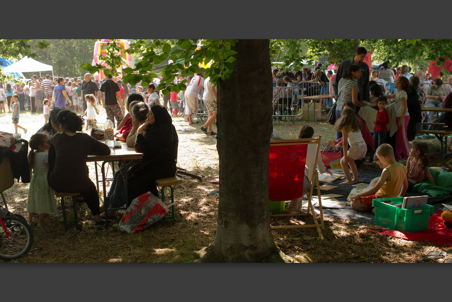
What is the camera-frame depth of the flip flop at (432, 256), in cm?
363.1
